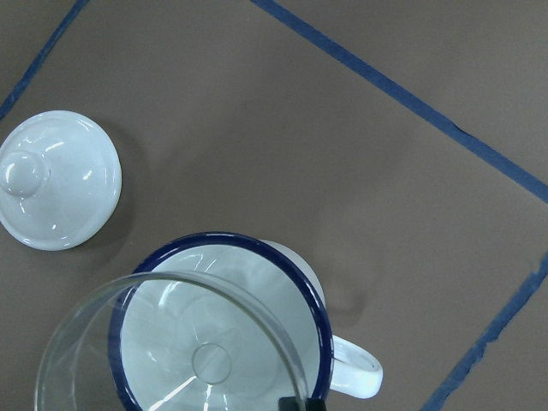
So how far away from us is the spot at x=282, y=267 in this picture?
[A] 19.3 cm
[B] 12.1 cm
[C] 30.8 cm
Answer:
A
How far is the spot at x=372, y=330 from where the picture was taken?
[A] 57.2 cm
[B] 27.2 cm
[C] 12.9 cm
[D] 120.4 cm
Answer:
B
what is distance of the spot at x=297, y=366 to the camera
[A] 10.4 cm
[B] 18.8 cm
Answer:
B
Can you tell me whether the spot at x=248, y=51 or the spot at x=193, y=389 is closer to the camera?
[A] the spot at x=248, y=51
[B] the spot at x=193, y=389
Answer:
B
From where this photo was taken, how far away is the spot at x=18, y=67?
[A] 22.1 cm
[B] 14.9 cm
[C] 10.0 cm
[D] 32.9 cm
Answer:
D
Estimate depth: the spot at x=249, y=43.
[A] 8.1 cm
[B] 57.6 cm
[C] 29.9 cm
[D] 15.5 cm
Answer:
C
